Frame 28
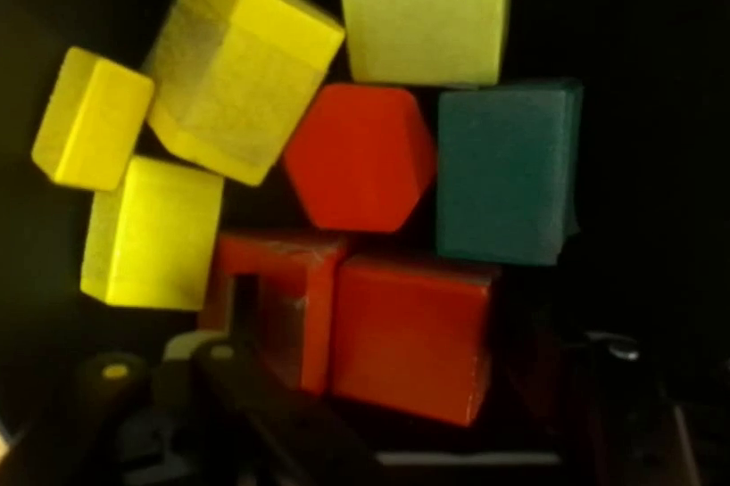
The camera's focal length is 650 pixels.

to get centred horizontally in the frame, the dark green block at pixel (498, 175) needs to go left.
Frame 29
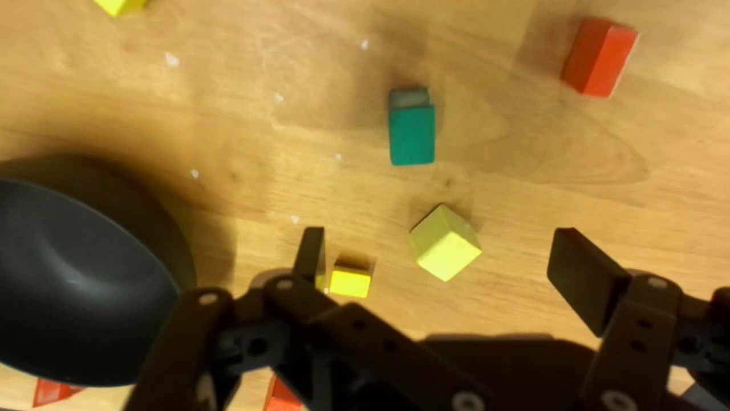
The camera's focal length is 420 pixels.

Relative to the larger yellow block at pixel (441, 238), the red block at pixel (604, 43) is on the right in the image.
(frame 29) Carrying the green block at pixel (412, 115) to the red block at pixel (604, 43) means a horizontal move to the right in the frame.
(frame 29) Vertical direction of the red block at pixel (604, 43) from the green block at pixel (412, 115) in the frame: up
